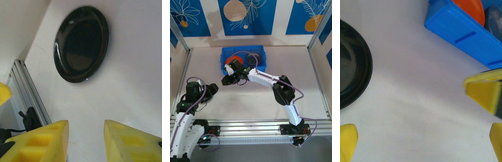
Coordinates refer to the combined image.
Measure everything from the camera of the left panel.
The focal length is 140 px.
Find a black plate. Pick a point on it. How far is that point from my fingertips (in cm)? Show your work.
Where the fingertips would meet: pixel (86, 126), depth: about 9.4 cm
Black plate: pixel (81, 43), depth: about 27.4 cm
Ahead = object depth - fingertip depth = 27.4 - 9.4 = 18.0 cm
Right of the fingertips: about -0.8 cm
Down from the fingertips: about -9.9 cm
Straight-line distance = sqrt(ahead^2 + right^2 + down^2) = sqrt(18.0^2 + (-0.8)^2 + (-9.9)^2) = 20.6 cm
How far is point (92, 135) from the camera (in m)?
0.255
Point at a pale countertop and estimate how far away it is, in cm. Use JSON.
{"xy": [149, 62], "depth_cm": 19.3}
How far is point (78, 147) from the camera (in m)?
0.274
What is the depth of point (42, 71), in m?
0.385
